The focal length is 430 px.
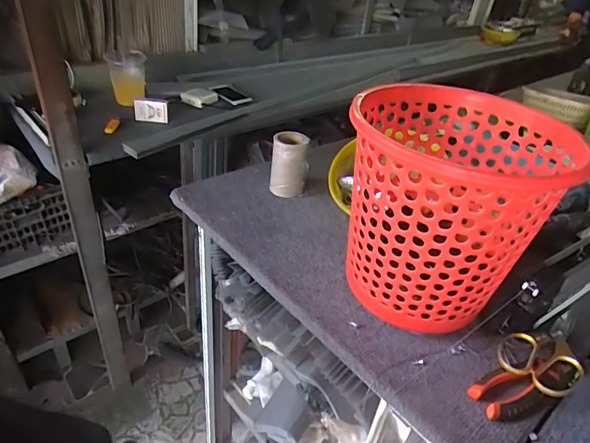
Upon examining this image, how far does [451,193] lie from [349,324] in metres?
0.23

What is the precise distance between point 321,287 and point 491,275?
218mm

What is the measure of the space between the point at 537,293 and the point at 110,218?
1.20 metres

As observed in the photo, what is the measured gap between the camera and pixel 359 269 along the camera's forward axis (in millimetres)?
534

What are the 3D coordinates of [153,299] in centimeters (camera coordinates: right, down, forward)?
(-54.4, 29.9, 164.2)

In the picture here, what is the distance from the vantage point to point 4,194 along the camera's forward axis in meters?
0.99

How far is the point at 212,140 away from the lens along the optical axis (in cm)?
123.4

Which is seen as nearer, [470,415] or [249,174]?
[470,415]

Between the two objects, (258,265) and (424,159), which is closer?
(424,159)

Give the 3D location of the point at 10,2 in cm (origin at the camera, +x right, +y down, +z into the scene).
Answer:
(-58.7, -45.2, 88.4)

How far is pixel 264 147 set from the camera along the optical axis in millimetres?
1620

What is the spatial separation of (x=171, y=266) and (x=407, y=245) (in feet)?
4.57

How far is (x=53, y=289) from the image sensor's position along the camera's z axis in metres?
1.34

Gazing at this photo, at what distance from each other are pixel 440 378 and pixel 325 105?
4.000ft

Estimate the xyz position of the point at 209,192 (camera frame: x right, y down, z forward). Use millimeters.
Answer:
(-147, -49, 732)

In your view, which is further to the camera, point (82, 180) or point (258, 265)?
point (82, 180)

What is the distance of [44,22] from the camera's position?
0.67 m

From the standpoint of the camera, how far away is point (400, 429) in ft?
1.73

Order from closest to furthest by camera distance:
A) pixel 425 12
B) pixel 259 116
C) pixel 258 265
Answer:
pixel 258 265 < pixel 259 116 < pixel 425 12

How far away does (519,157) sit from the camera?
54.2 cm

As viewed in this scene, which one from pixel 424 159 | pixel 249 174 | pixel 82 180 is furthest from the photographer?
pixel 82 180

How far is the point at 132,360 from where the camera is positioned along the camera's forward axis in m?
1.57

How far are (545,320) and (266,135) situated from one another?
1.15m
